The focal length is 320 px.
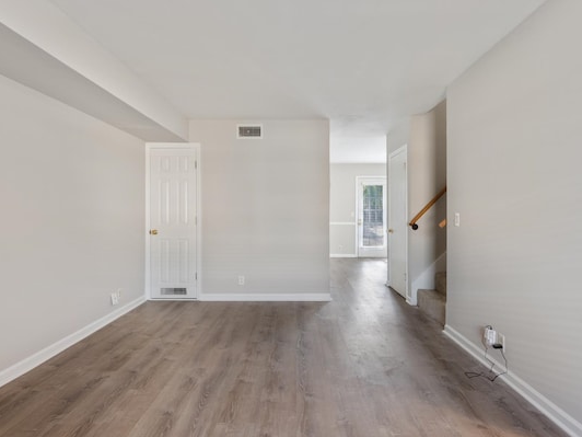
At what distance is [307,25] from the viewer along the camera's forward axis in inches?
85.4

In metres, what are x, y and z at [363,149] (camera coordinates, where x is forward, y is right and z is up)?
(6.44, 1.51, 1.42)

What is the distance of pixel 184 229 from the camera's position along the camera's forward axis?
4.55 metres

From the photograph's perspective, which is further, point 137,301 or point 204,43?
point 137,301

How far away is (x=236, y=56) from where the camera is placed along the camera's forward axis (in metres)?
2.63

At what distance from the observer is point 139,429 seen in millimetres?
1890

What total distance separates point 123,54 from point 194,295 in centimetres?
307

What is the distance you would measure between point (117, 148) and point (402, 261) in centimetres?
398

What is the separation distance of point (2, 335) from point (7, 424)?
2.29 ft

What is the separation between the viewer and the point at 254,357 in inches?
109

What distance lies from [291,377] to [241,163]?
2948mm

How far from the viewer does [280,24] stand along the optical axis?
2172 mm

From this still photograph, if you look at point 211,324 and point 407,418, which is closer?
point 407,418

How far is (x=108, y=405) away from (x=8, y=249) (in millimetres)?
1380

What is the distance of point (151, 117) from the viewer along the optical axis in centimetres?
341

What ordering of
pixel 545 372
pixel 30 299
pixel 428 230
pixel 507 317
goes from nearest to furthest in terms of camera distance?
pixel 545 372, pixel 507 317, pixel 30 299, pixel 428 230

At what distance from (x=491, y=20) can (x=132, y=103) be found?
298cm

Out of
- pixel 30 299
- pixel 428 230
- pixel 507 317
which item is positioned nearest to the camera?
pixel 507 317

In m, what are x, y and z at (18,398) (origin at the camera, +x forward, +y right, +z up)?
(2.26, -1.80, -1.19)

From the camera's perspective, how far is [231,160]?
4511mm

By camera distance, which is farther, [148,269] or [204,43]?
[148,269]

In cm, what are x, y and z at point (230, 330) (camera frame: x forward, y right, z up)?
(342, -63, -117)

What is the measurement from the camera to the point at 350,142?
230 inches
